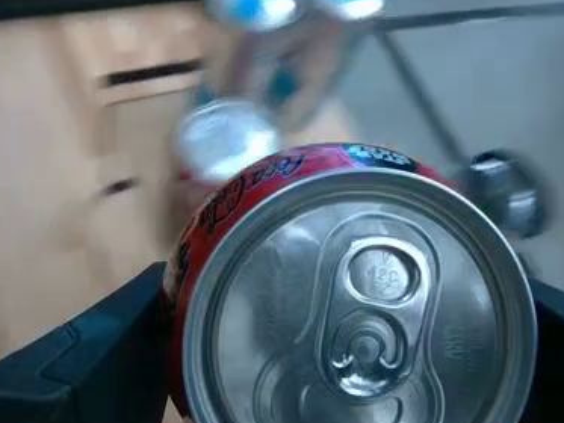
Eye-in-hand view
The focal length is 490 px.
Figure out the distance from the fingertips to the red canned beverage located at (360, 322). (Unit: meters) No need to be exact.
Answer: 0.04
